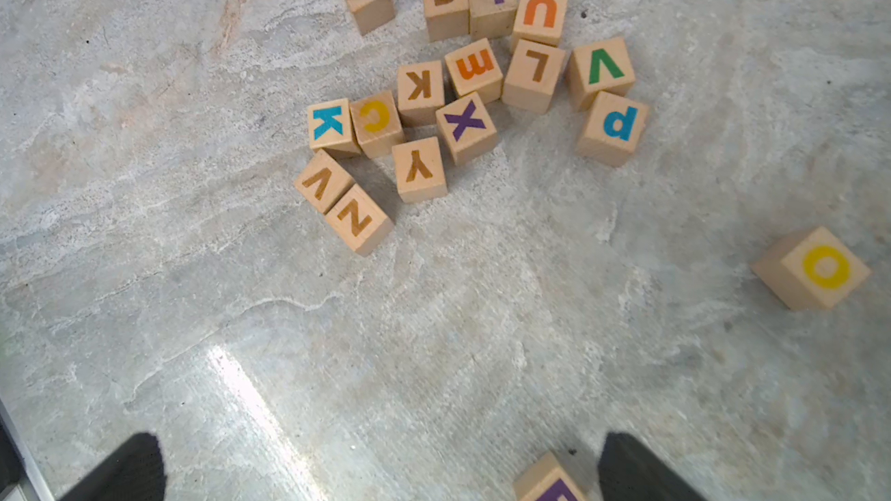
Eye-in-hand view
Input: If the gripper must avoid moving toward the wooden block at [807, 268], should it shift left or right in the camera image?
Output: left
Input: To set a block down between the light-wood letter block at [538, 60] and the wooden block at [807, 268] in the image, which side of the light-wood letter block at [538, 60] should it go on, right or left?
Output: right
